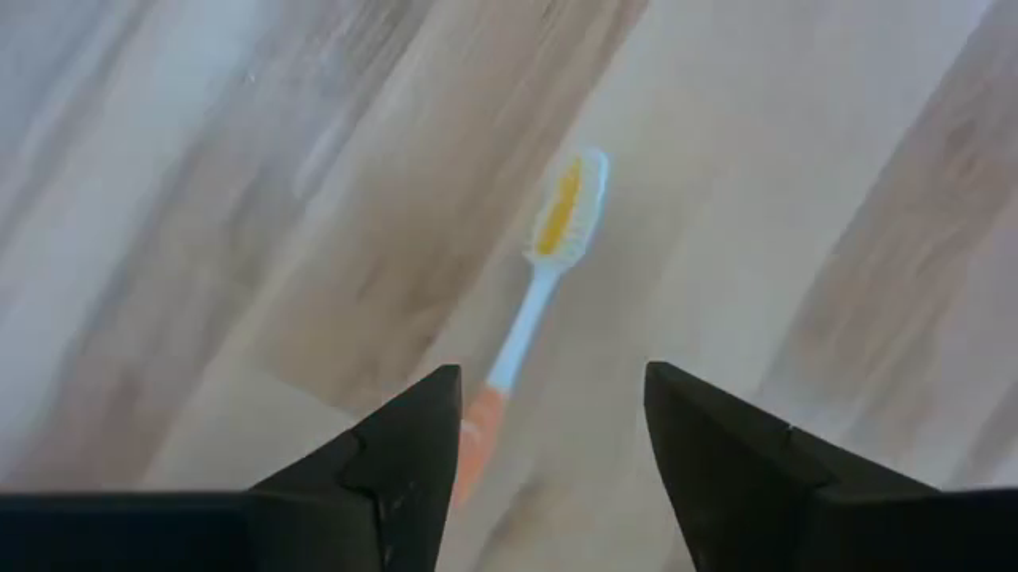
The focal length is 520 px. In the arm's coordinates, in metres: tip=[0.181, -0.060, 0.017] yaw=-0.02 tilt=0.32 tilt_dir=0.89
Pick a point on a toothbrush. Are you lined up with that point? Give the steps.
Toothbrush: pixel (570, 212)
Where the gripper would land: (528, 350)
Offset right in the picture ≈ 0.011 m
Offset up in the picture ≈ 0.037 m
Picture right, in the arm's axes = (cos(yaw), sin(yaw)) = (cos(-0.02), sin(-0.02)) = (1.000, -0.020)
Picture up, in the arm's axes = (-sin(yaw), cos(yaw)) = (0.020, 1.000)
Move = offset right · picture right + offset up · picture up = 0.011 · (1.000, -0.020) + 0.037 · (0.020, 1.000) = (0.012, 0.037) m
Target = tip + move = (0.181, -0.060) + (0.012, 0.037) = (0.193, -0.023) m
Length of the move = √(0.012² + 0.037²) = 0.039 m
Lined up (within 0.02 m)? 0.039 ≥ 0.02, so no
